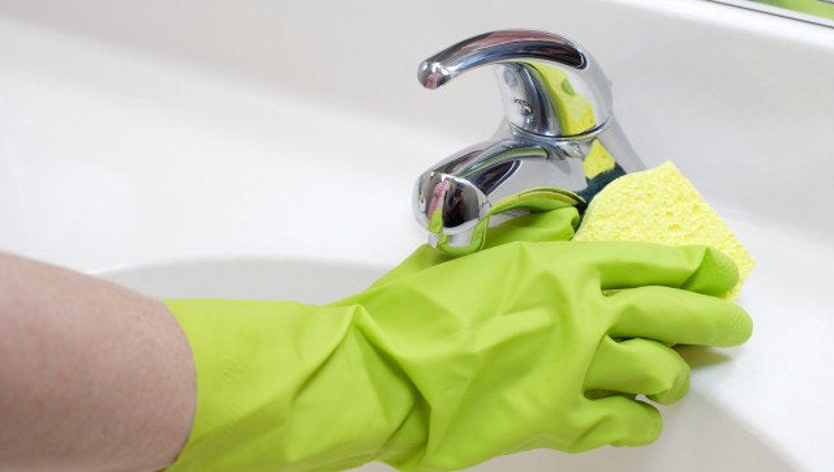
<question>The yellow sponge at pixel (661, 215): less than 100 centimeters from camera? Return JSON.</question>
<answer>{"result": true}</answer>
